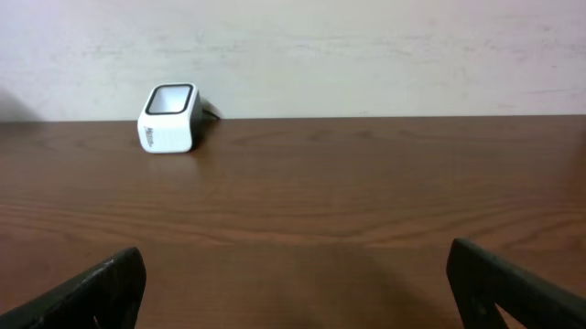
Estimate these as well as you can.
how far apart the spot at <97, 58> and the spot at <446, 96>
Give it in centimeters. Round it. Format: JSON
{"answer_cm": 68}
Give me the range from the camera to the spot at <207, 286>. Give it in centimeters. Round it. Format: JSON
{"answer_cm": 28}
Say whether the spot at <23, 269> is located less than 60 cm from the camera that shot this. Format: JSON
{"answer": true}
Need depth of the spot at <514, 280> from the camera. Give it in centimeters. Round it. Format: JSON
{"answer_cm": 7}
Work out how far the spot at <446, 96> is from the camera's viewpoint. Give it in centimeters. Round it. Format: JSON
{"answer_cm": 57}
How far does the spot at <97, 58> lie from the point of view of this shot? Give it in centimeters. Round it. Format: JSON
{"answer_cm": 57}
